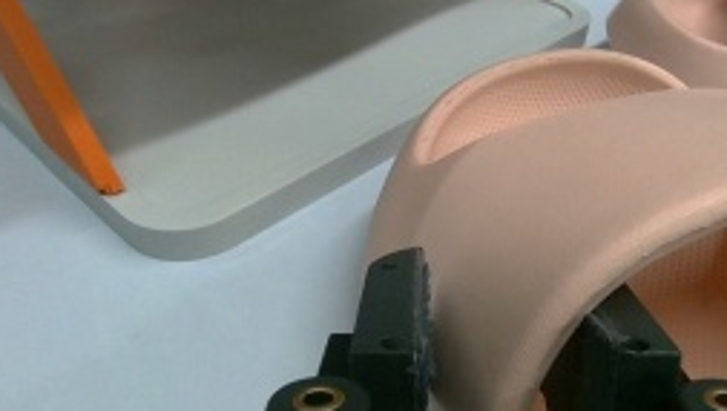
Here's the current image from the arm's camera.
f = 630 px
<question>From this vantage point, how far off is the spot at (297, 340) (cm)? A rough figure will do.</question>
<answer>17</answer>
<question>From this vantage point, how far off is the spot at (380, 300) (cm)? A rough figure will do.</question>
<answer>9</answer>
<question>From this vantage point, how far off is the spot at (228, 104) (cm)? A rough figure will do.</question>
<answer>24</answer>
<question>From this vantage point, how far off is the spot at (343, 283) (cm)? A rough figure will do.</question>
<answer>18</answer>
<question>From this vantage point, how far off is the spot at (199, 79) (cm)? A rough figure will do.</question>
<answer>25</answer>
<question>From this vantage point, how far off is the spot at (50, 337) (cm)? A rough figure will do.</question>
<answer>17</answer>
